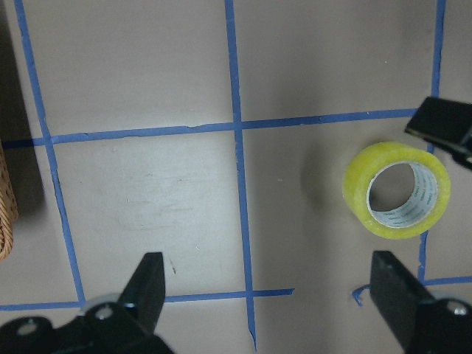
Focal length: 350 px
Euclidean distance to the tape @ (x=397, y=189) from fingertips (m) ... 0.350
